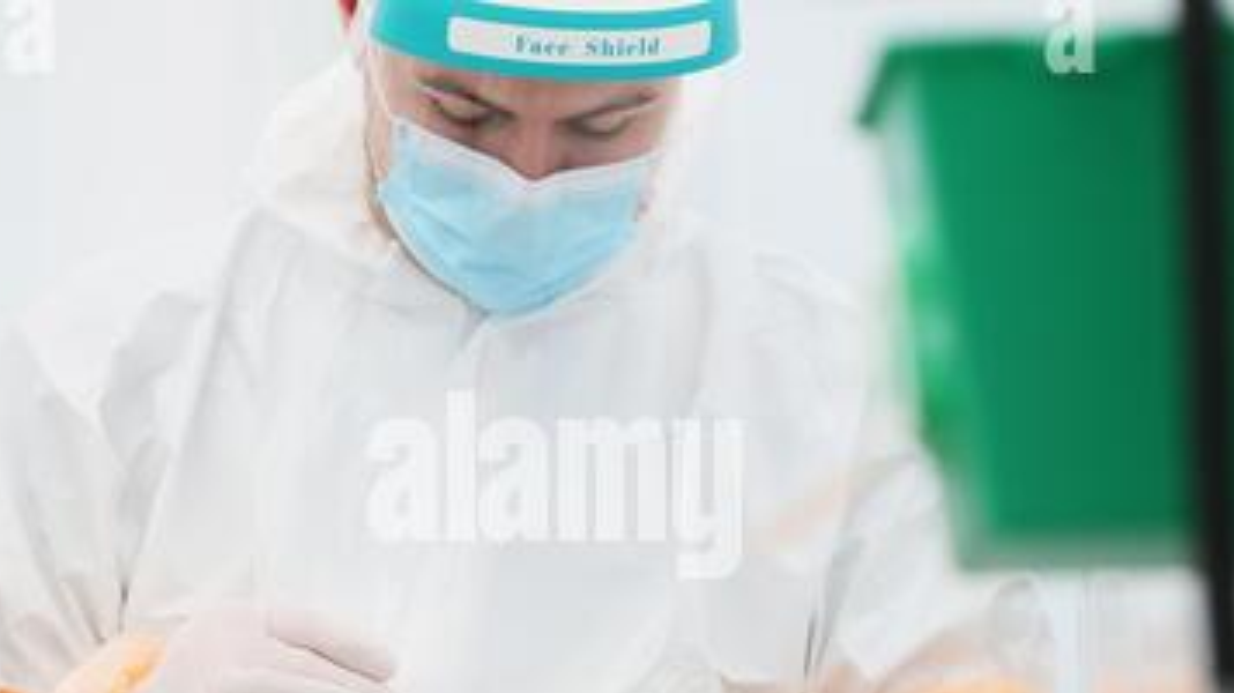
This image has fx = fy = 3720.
Query: Please determine whether the blue surgical mask located at (507, 220) is closer to the camera than the green bin located at (1072, 292).
[A] No
[B] Yes
Result: [A] No
Query: Range to the spot at (84, 71)?
[A] 11.2 ft
[B] 4.8 ft
[C] 3.1 ft
[D] 7.3 ft
Result: [D] 7.3 ft
Query: From the camera, how far is the spot at (435, 216)?
[A] 6.5 ft
[B] 3.9 ft
[C] 2.3 ft
Result: [A] 6.5 ft
Query: Estimate depth: the spot at (625, 549).
[A] 2.7 ft
[B] 4.2 ft
[C] 6.5 ft
[D] 10.0 ft
Result: [C] 6.5 ft
Query: depth from camera for the spot at (91, 317)
[A] 6.6 ft
[B] 3.5 ft
[C] 12.7 ft
[D] 24.4 ft
Result: [A] 6.6 ft
Query: How distant is the blue surgical mask located at (507, 220) from the green bin located at (1072, 292)?
[A] 2.8 ft
[B] 0.7 ft
[C] 1.4 ft
Result: [C] 1.4 ft
